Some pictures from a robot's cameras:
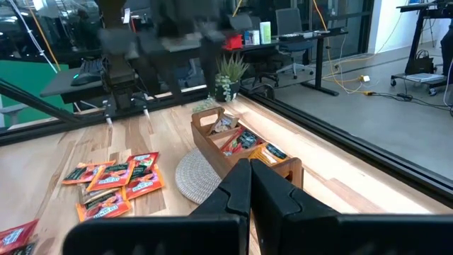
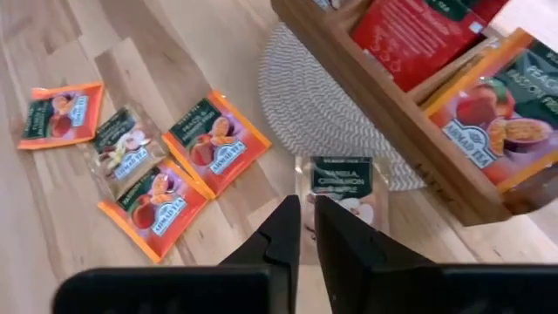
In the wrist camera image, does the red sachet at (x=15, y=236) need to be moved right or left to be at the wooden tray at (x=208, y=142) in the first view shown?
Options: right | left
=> right
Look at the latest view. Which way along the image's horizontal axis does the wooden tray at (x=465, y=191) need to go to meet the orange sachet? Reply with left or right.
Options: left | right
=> left
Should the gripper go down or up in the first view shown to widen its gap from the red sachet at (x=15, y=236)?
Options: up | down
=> up
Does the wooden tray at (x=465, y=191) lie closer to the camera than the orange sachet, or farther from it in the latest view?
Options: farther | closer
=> closer
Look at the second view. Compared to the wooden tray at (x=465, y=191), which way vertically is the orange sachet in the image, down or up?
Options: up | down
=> up
